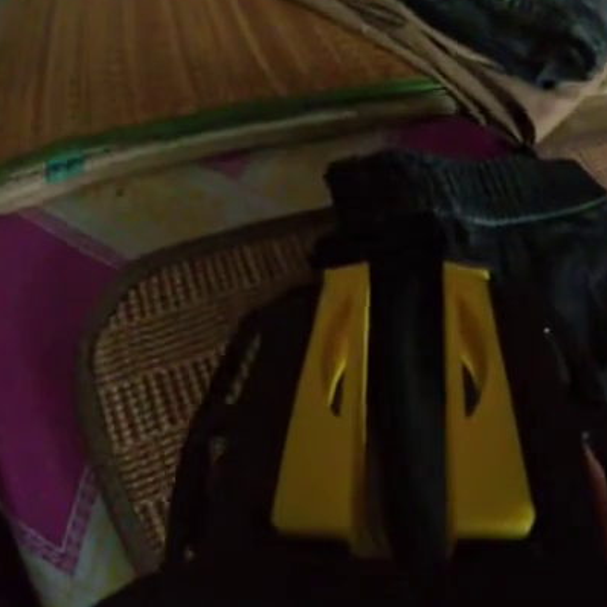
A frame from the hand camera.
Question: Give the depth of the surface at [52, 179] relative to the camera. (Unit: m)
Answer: The estimated depth of the surface at [52, 179] from the camera is 0.350 metres.

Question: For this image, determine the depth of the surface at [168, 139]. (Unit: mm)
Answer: The surface at [168, 139] has a depth from the camera of 375 millimetres.

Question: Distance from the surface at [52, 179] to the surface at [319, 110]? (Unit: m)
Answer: distance from the surface at [319, 110] to the surface at [52, 179] is roughly 0.261 metres

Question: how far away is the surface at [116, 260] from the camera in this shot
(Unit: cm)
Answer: From the lens, the surface at [116, 260] is about 33.4 centimetres away.

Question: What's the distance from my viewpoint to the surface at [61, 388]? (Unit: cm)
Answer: Seen from the camera, the surface at [61, 388] lies at a depth of 29.4 centimetres.

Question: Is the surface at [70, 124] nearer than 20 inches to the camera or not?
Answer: yep

